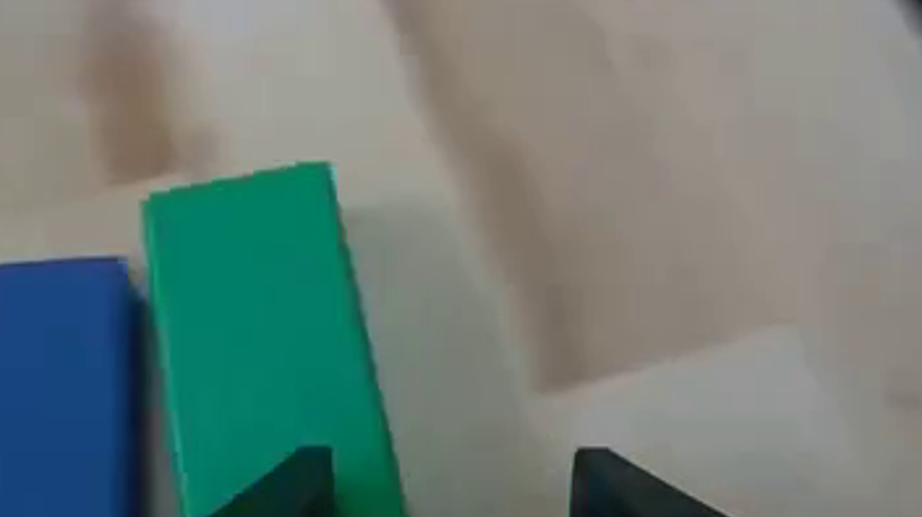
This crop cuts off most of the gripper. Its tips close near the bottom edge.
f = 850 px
end effector approach distance the green block at (262, 338) - 0.015 meters
the blue block at (40, 442) approach depth from the gripper tips - 0.006 meters
Up/down to aim the jaws at the green block at (262, 338) (camera frame) - Up
wrist-cam gripper alignment to the blue block at (40, 442) - Left: 0.057 meters; up: 0.004 meters
